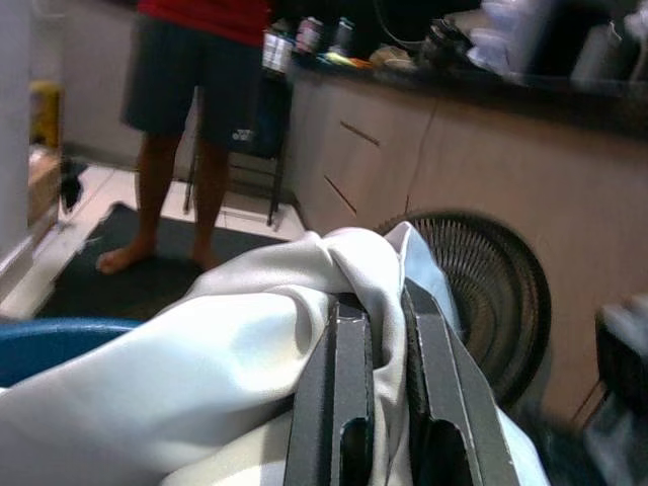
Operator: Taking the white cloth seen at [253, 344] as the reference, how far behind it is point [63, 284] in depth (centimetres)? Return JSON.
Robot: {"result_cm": 100.8}
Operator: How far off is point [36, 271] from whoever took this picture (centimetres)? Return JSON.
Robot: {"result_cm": 110.8}
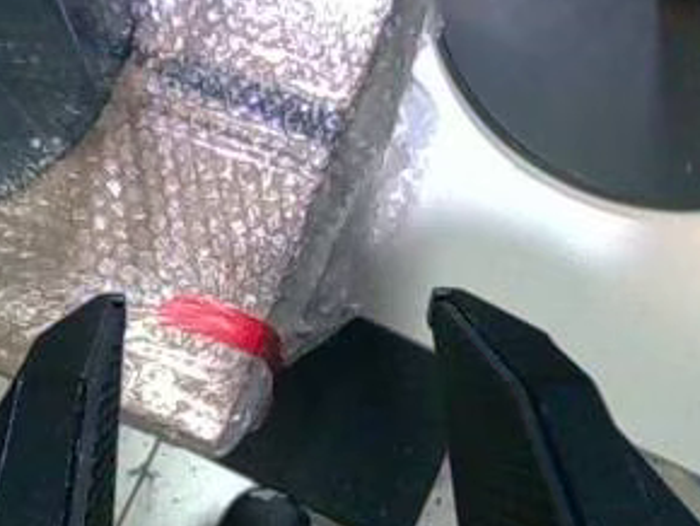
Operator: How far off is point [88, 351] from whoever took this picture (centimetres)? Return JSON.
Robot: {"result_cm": 9.2}
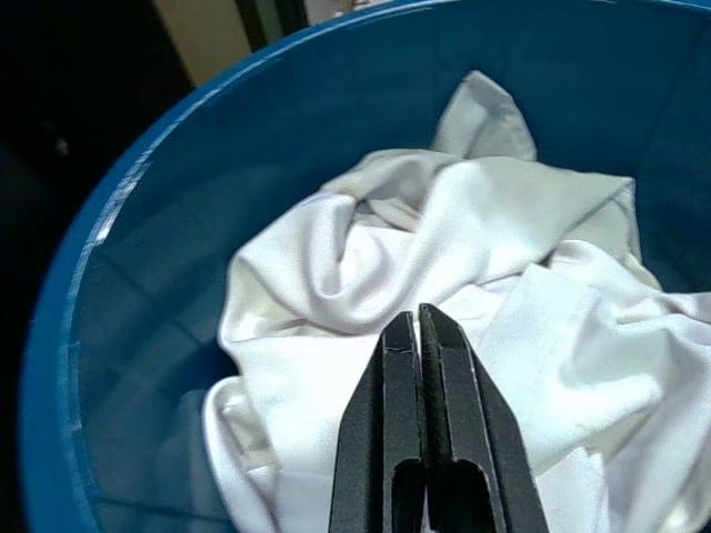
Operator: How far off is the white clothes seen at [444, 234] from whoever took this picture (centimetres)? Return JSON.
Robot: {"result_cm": 22.6}
